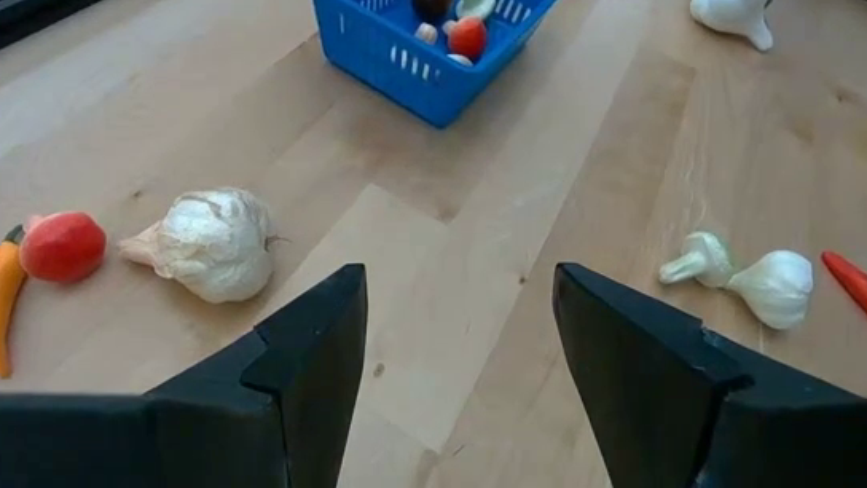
Which side of centre, left or right, is the only one the garlic bulb at (203, 247) is absent from?
A: right
B: left
A
Is a left pan the correct fix for the garlic bulb at (203, 247) being off-centre?
A: no
B: yes
B
